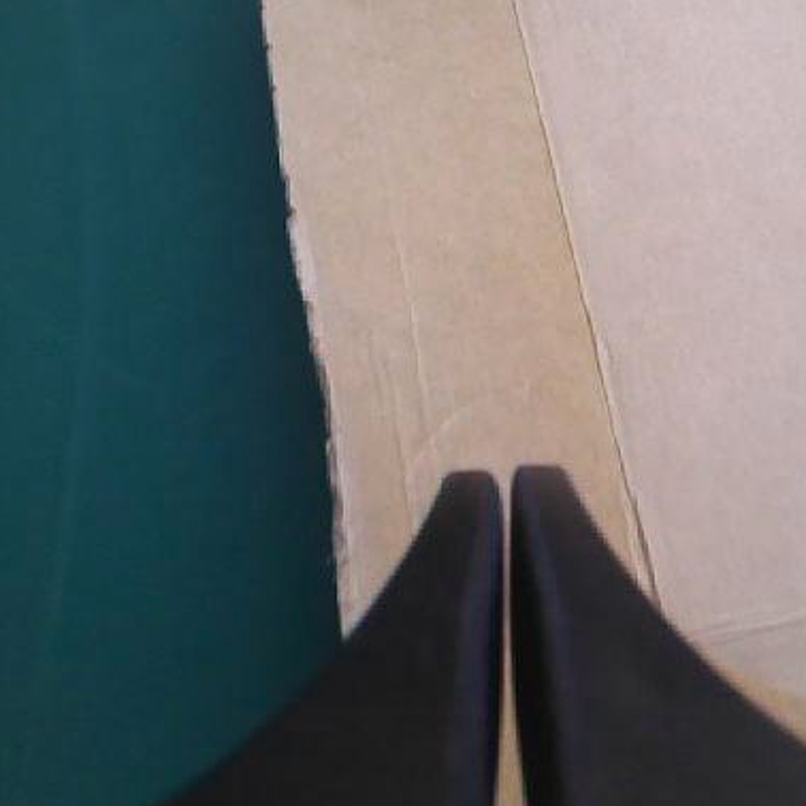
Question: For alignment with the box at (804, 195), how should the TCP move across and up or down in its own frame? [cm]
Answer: right by 9.9 cm, then down by 2.6 cm

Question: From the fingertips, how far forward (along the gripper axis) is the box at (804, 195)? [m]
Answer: 0.225 m

